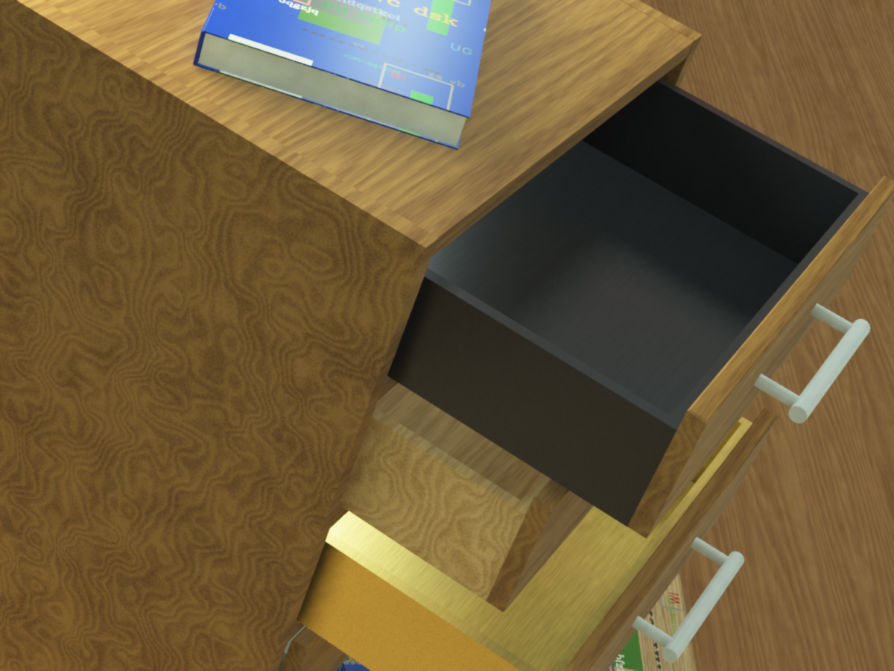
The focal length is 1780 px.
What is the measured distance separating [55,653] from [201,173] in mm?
413

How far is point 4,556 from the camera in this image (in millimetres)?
1196

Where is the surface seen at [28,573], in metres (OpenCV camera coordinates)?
(-0.280, 0.159, 1.191)

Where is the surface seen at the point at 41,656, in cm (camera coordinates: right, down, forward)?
(-27.8, 22.0, 122.3)

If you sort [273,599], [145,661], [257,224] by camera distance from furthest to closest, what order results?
[145,661] > [273,599] > [257,224]

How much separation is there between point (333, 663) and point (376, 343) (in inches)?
13.14

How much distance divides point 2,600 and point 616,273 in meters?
0.474

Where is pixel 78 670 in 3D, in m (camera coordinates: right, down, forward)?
(-0.250, 0.227, 1.209)

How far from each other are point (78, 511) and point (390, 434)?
246 millimetres

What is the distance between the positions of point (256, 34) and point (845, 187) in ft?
1.381

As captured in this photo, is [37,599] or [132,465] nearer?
[132,465]

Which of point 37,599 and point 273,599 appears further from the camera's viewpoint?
point 37,599

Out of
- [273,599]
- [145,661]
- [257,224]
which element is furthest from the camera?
[145,661]

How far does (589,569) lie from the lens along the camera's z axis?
122.8 cm

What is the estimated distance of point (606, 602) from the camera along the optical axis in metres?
1.106

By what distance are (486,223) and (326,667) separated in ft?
1.045

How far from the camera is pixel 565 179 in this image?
47.70 inches

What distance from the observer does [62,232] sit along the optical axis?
103.9 centimetres

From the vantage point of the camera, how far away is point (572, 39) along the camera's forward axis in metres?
1.150

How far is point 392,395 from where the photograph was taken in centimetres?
114.3

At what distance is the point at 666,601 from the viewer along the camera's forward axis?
1.562m

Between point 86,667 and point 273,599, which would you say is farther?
point 86,667

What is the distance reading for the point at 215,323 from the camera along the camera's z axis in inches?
39.79
